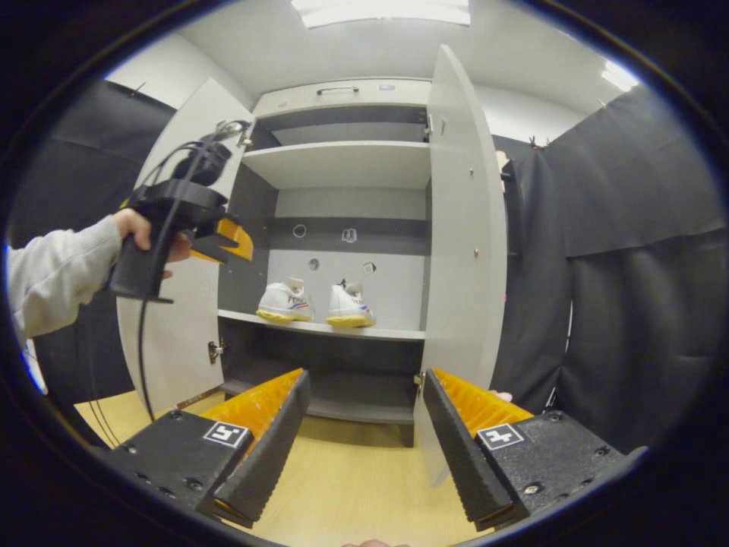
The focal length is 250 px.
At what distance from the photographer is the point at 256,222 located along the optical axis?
0.647 metres

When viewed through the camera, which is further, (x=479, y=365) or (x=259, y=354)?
(x=259, y=354)

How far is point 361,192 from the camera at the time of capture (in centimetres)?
79.0

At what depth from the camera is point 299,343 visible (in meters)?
0.695

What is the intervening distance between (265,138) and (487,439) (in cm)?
81.2

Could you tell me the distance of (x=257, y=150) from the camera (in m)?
0.551

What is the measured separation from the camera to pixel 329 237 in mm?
784

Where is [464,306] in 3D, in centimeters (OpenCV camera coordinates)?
(10.6, 3.9, 24.1)

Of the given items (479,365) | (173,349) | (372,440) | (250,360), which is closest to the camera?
(479,365)

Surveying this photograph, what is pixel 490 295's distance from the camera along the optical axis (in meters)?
0.178

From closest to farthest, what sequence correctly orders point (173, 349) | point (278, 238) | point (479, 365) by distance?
point (479, 365), point (173, 349), point (278, 238)

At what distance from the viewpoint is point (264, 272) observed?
720 mm

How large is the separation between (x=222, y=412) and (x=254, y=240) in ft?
2.132

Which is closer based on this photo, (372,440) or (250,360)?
(372,440)

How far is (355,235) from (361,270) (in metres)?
0.132

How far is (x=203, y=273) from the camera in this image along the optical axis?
1.426ft

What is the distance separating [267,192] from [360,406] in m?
0.723

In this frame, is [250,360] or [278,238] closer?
[250,360]

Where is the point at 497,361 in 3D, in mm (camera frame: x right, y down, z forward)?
(607, 449, 918)

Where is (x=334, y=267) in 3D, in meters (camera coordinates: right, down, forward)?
(-0.097, -0.024, 0.780)

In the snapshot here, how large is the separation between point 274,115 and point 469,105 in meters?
0.549

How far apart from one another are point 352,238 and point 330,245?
0.076 m

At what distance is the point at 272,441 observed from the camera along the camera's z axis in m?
0.071
